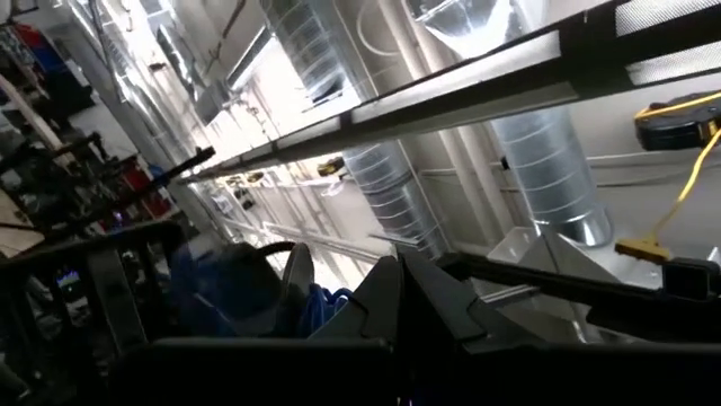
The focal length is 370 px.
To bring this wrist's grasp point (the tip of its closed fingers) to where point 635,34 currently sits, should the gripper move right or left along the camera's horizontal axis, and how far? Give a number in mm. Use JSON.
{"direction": "right", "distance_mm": 568}

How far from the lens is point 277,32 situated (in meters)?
2.532

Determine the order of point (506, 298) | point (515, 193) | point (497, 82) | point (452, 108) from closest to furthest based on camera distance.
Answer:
point (506, 298), point (497, 82), point (452, 108), point (515, 193)

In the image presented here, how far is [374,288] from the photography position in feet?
0.262

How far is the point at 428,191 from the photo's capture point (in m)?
2.967

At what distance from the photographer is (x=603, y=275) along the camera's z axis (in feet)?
5.022

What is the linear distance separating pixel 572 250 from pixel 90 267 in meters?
1.803

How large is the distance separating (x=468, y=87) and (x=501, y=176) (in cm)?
128.3

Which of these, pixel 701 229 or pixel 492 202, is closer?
pixel 701 229

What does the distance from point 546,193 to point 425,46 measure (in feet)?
3.598

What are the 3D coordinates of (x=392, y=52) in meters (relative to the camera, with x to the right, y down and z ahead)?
(0.190, -0.976, 2.317)

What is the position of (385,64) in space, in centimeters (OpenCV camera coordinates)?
(15.4, -93.9, 242.7)

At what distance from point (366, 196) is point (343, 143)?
0.937m

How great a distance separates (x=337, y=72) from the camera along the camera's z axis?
8.205ft

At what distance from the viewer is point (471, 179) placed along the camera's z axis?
245.9cm

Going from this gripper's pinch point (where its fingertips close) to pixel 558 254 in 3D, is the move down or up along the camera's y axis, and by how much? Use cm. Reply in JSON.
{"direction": "down", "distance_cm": 20.4}

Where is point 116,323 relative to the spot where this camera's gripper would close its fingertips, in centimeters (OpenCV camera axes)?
(-10.1, 2.4, 2.4)

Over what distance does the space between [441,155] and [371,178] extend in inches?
21.83

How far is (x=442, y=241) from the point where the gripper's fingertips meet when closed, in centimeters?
299.2

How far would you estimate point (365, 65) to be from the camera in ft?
8.346

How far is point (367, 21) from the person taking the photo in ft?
7.629

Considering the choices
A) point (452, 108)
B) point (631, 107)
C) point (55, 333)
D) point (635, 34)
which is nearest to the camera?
point (55, 333)

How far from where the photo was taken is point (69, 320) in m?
0.125

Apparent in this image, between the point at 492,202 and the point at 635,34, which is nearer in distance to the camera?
the point at 635,34

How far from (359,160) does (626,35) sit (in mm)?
2094

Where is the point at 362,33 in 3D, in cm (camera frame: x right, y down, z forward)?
(-0.4, -112.8, 237.8)

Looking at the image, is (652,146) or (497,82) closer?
(497,82)
